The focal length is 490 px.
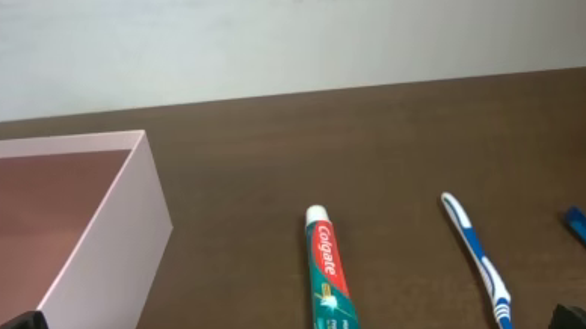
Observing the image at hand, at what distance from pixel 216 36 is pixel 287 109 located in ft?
0.41

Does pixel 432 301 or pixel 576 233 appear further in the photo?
pixel 576 233

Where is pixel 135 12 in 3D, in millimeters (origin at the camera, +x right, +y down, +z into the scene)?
(-188, -181, 577)

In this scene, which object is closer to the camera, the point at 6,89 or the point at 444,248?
the point at 444,248

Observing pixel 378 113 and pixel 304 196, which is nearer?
pixel 304 196

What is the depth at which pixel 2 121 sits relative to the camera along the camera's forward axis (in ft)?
2.12

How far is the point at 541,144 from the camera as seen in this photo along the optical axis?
1.524ft

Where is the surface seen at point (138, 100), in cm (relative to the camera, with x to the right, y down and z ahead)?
(-20.2, -8.4, 63.5)

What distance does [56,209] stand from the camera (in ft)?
1.32

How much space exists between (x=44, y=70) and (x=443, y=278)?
0.54m

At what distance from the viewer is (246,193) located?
441 millimetres

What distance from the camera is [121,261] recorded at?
30.6 centimetres

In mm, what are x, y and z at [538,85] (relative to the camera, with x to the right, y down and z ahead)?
(289, -94, 577)

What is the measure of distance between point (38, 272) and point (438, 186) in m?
0.33

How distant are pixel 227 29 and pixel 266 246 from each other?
31.6 centimetres

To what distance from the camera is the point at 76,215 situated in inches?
15.94

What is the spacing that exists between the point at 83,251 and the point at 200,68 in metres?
0.39

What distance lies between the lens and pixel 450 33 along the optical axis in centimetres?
59.4

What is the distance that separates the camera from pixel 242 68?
2.016ft

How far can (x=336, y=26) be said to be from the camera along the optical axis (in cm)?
58.8

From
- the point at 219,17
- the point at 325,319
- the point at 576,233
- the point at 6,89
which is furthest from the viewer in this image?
the point at 6,89

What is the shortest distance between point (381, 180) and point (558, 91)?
0.895ft

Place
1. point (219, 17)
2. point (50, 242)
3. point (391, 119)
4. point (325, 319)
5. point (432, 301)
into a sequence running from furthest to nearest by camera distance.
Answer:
point (219, 17) → point (391, 119) → point (50, 242) → point (432, 301) → point (325, 319)
